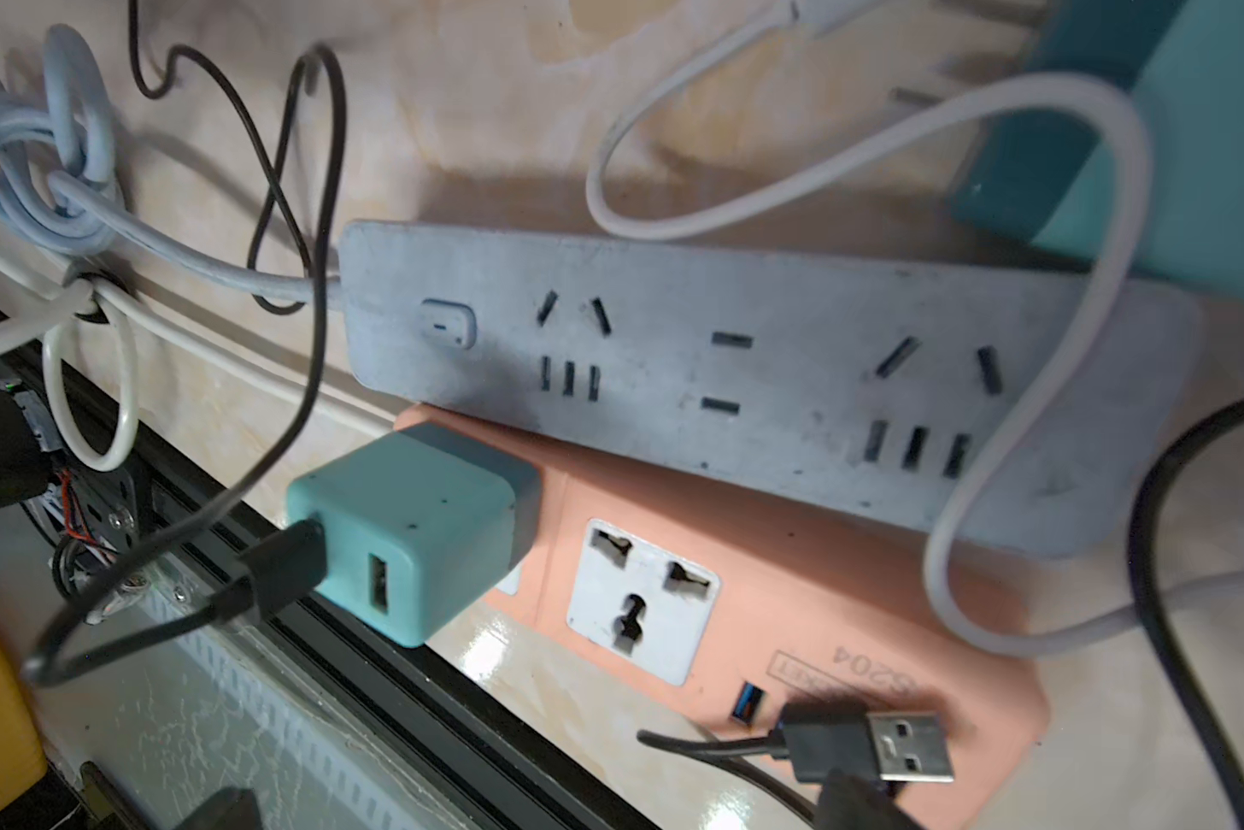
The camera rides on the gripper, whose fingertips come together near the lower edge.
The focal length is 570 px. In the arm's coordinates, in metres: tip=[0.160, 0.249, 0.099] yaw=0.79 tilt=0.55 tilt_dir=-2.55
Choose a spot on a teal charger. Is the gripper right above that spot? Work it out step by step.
Teal charger: at (408, 537)
Going straight down, the gripper lands at: (664, 635)
Error right in the picture: about -0.039 m
Error up in the picture: about 0.033 m
Picture right, in the arm's axes = (cos(yaw), sin(yaw)) = (cos(0.79), sin(0.79)) = (0.704, 0.710)
Picture up, in the arm's axes = (-sin(yaw), cos(yaw)) = (-0.710, 0.704)
Move = error right * picture right + error up * picture up = -0.039 * (0.704, 0.710) + 0.033 * (-0.710, 0.704) = (-0.051, -0.004) m
Goal = tip + move = (0.160, 0.249) + (-0.051, -0.004) = (0.109, 0.245) m
Distance to move = sqrt((-0.051)^2 + (-0.004)^2) = 0.051 m
Lined up (within 0.02 m)? 0.051 >= 0.02, so no
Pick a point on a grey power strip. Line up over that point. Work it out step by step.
Grey power strip: at (753, 378)
Going straight down, the gripper lands at: (664, 635)
Error right in the picture: about 0.013 m
Error up in the picture: about 0.061 m
Picture right, in the arm's axes = (cos(yaw), sin(yaw)) = (cos(0.79), sin(0.79)) = (0.704, 0.710)
Picture up, in the arm's axes = (-sin(yaw), cos(yaw)) = (-0.710, 0.704)
Move = error right * picture right + error up * picture up = 0.013 * (0.704, 0.710) + 0.061 * (-0.710, 0.704) = (-0.034, 0.052) m
Goal = tip + move = (0.160, 0.249) + (-0.034, 0.052) = (0.126, 0.301) m
Distance to move = sqrt((-0.034)^2 + 0.052^2) = 0.062 m
Lined up before moving (within 0.02 m)? 0.062 >= 0.02, so no
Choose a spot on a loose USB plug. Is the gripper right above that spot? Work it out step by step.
Loose USB plug: at (890, 744)
Going straight down, the gripper lands at: (664, 635)
Error right in the picture: about 0.050 m
Error up in the picture: about -0.005 m
Picture right, in the arm's axes = (cos(yaw), sin(yaw)) = (cos(0.79), sin(0.79)) = (0.704, 0.710)
Picture up, in the arm's axes = (-sin(yaw), cos(yaw)) = (-0.710, 0.704)
Move = error right * picture right + error up * picture up = 0.050 * (0.704, 0.710) + (-0.005) * (-0.710, 0.704) = (0.039, 0.032) m
Goal = tip + move = (0.160, 0.249) + (0.039, 0.032) = (0.199, 0.281) m
Distance to move = sqrt(0.039^2 + 0.032^2) = 0.050 m
Lined up (within 0.02 m)? 0.050 >= 0.02, so no
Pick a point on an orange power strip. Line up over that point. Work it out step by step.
Orange power strip: at (846, 634)
Going straight down, the gripper lands at: (664, 635)
Error right in the picture: about 0.038 m
Error up in the picture: about 0.013 m
Picture right, in the arm's axes = (cos(yaw), sin(yaw)) = (cos(0.79), sin(0.79)) = (0.704, 0.710)
Picture up, in the arm's axes = (-sin(yaw), cos(yaw)) = (-0.710, 0.704)
Move = error right * picture right + error up * picture up = 0.038 * (0.704, 0.710) + 0.013 * (-0.710, 0.704) = (0.018, 0.036) m
Goal = tip + move = (0.160, 0.249) + (0.018, 0.036) = (0.178, 0.285) m
Distance to move = sqrt(0.018^2 + 0.036^2) = 0.040 m
Lined up before moving (within 0.02 m)? 0.040 >= 0.02, so no
